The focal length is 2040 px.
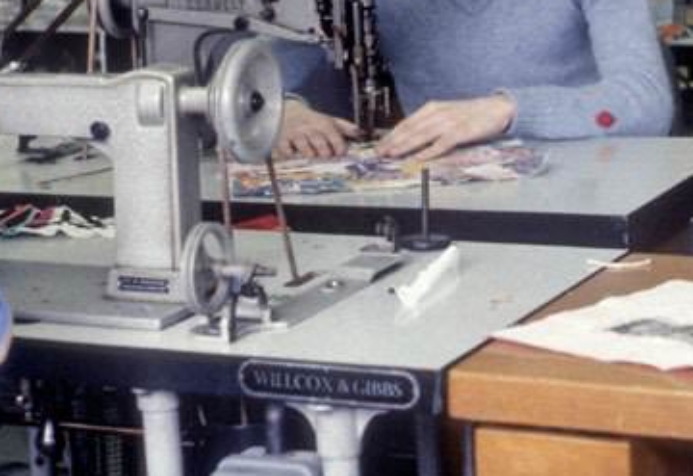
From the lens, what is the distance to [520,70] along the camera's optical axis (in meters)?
3.20

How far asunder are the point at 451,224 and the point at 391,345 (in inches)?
23.8

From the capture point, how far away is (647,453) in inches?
70.9

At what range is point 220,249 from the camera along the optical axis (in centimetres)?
204

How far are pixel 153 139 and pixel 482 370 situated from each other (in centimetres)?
43

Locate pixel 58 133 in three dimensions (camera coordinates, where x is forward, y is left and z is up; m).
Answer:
(2.08, 0.30, 0.11)

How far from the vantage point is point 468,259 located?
2.27 m

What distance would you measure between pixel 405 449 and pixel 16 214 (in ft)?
2.20

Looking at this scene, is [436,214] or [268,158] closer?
[268,158]

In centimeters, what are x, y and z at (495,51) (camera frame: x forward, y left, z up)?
(320, -24, 29)

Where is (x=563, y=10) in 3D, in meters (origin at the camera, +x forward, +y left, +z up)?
(3.17, -0.34, 0.35)

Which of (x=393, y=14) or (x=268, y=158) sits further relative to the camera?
(x=393, y=14)

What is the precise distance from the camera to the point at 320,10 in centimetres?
279

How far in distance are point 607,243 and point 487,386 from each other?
0.67 metres

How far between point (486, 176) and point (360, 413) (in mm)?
849

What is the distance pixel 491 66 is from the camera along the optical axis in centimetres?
321

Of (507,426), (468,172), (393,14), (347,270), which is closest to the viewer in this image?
(507,426)

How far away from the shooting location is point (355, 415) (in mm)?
1891

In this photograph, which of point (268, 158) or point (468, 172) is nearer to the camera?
point (268, 158)

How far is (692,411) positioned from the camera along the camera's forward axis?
171 cm

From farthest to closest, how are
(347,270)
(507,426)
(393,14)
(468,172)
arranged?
1. (393,14)
2. (468,172)
3. (347,270)
4. (507,426)

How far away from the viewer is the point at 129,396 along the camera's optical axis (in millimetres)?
2666

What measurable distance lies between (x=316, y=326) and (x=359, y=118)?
36.9 inches
